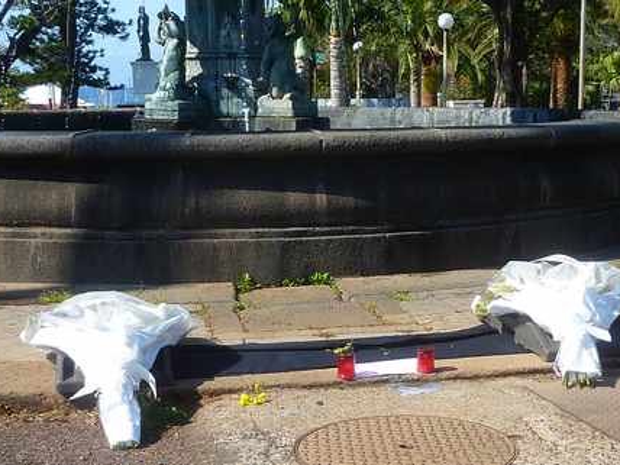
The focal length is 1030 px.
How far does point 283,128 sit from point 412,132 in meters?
5.47

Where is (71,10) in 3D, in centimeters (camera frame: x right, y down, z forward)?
(-1135, -1059, 4982)

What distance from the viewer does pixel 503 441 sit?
4.03 meters

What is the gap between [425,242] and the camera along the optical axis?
23.4ft

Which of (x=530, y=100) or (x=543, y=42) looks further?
(x=530, y=100)

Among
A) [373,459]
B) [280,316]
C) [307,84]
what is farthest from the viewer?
[307,84]

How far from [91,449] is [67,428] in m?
0.31

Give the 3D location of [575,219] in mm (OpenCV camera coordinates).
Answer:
(2063, -101, 7876)

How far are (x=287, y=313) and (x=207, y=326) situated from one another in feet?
1.75

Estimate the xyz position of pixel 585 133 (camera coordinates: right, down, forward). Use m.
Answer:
(2.11, -0.75, 7.74)

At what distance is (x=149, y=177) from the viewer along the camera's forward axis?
271 inches

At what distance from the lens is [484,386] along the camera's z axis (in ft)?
15.6

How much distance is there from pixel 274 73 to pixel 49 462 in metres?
8.87

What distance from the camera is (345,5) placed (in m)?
38.3

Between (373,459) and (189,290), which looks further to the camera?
(189,290)

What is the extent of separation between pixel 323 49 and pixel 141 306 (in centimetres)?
6330

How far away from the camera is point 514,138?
722cm

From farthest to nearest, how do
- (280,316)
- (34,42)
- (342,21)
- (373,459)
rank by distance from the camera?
(34,42) → (342,21) → (280,316) → (373,459)

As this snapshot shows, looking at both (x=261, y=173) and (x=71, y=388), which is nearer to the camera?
(x=71, y=388)

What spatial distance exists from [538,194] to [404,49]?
54.7 meters

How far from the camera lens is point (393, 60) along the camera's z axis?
69.9m

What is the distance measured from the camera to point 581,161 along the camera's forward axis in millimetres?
7955

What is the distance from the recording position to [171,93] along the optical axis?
1227 centimetres
